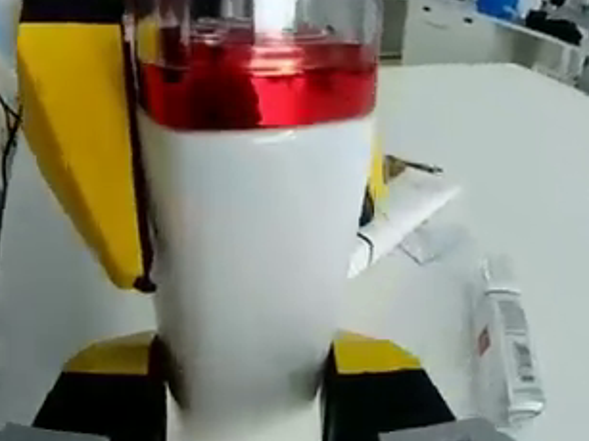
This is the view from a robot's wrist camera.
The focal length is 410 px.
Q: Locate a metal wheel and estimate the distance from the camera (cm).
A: not in frame
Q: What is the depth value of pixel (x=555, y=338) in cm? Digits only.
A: 22.8
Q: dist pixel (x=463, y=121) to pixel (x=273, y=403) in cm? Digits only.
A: 54.9
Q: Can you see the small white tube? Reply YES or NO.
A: YES
